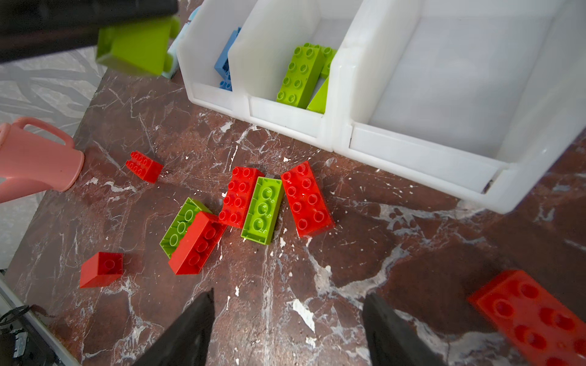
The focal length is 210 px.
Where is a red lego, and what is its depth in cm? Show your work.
Pixel: (312, 217)
Edges: (291, 169), (318, 234)
Size in pixels = sqrt((318 - 291)**2 + (234 - 169)**2) = 70 px
Real size ~ 6.5 cm
Distance from the camera = focal length * real size / size in pixels = 210 * 6.5 / 70 = 19.5 cm
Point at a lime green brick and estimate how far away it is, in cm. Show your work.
Pixel: (308, 60)
Edges: (287, 70), (316, 82)
Size in pixels = sqrt((316 - 287)**2 + (82 - 70)**2) = 31 px
Real size ~ 3.6 cm
Distance from the camera = focal length * real size / size in pixels = 210 * 3.6 / 31 = 24.4 cm
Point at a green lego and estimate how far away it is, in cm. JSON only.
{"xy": [267, 196], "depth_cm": 22.4}
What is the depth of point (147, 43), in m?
0.10
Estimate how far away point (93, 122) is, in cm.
52.1
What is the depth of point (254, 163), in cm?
25.7
